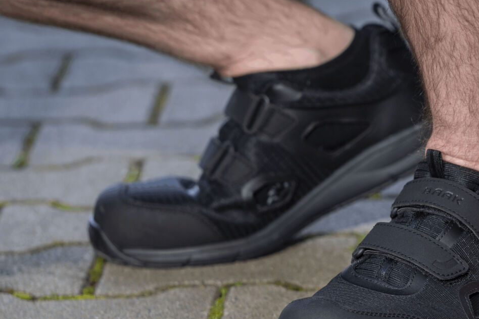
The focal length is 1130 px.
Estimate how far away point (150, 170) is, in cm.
98.7
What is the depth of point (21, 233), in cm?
88.8
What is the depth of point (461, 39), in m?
0.666
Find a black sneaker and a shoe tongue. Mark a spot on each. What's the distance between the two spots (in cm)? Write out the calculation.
Black sneaker: pixel (276, 160), depth ~ 80.8 cm
Shoe tongue: pixel (430, 219), depth ~ 67.3 cm
Offset across the image ~ 10.7 cm
Depth offset = 80.8 - 67.3 = 13.5 cm
Straight-line distance = sqrt(offset across the image**2 + depth offset**2) = sqrt(10.7**2 + 13.5**2) = 17.2 cm
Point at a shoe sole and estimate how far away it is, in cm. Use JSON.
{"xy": [292, 220], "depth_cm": 82.5}
